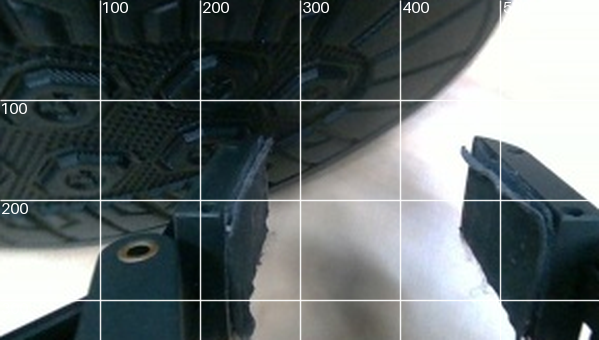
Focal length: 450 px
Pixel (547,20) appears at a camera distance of 18.3 cm.
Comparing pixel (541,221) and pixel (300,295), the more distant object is pixel (300,295).
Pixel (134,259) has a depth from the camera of 6.7 cm.
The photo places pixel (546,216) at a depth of 7.4 cm.
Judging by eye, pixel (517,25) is 18.0 cm from the camera.
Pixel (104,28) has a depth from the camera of 6.6 cm.
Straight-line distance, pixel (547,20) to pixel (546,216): 14.5 cm.
